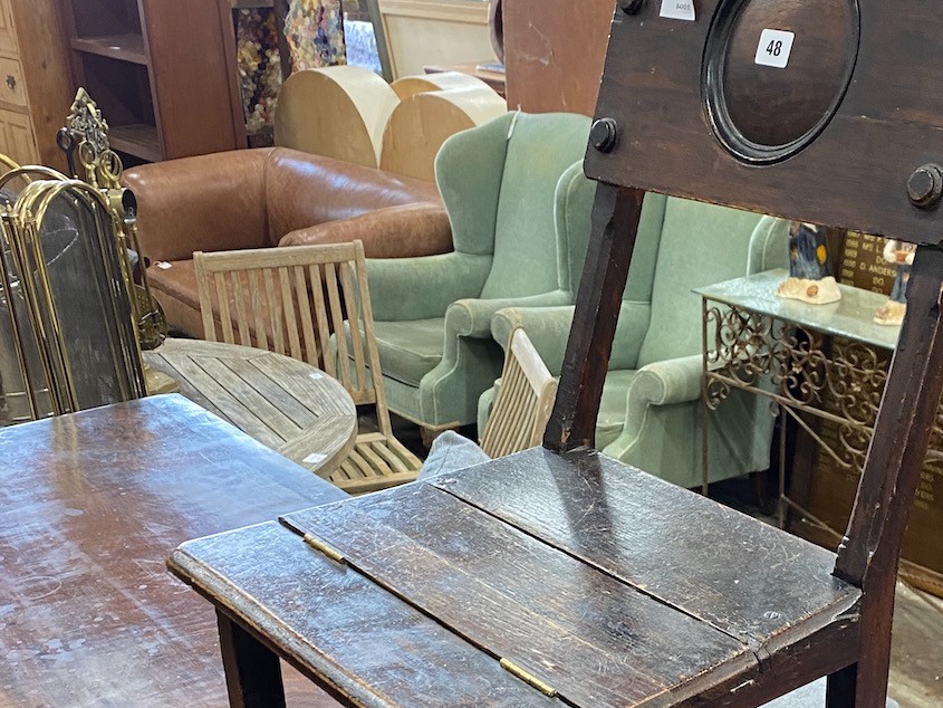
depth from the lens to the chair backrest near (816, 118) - 137.5 centimeters
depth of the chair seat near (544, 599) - 139.3 centimeters
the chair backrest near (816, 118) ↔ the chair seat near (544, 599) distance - 39.6 centimeters
